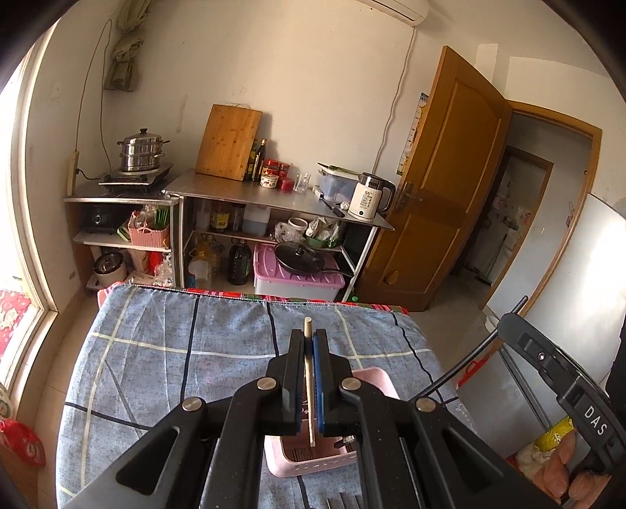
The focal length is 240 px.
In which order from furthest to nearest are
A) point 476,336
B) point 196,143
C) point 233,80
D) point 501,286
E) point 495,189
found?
point 495,189
point 501,286
point 476,336
point 196,143
point 233,80

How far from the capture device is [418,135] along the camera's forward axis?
1097 millimetres

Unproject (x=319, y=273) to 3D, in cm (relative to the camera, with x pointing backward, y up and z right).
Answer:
(-143.2, 0.1, 5.2)

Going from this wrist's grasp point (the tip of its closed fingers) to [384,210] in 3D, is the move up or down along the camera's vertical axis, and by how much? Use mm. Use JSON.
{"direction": "up", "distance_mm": 378}

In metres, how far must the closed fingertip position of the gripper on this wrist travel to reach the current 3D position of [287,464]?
0.203

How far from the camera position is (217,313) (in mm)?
471

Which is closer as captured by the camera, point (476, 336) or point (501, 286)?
point (476, 336)

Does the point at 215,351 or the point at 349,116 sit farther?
the point at 349,116

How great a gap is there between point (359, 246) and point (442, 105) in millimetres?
1046

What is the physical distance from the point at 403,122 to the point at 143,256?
1.961 m

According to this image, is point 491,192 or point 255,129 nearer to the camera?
point 255,129

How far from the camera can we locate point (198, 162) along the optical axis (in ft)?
3.976

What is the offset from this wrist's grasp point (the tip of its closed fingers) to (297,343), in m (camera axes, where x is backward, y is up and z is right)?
(0.024, 0.003, -0.005)

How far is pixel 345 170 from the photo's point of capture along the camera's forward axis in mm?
1347

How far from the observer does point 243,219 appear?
4.648ft

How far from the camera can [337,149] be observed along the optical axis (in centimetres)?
140.5

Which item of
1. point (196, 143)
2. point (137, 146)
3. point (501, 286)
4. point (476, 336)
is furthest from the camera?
point (501, 286)

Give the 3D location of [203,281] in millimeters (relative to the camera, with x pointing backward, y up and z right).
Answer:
(-1416, -46, -675)

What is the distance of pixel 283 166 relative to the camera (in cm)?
137.5

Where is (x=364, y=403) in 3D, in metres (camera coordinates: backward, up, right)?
(-0.068, -0.042, 0.017)

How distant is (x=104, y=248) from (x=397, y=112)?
7.022 feet

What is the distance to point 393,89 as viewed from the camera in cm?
119.1

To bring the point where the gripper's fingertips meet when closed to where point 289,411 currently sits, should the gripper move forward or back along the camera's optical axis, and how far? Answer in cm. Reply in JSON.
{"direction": "back", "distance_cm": 6.1}

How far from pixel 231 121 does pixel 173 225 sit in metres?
0.692

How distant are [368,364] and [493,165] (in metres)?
1.739

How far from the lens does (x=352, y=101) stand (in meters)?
1.225

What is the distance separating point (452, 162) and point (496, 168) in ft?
1.670
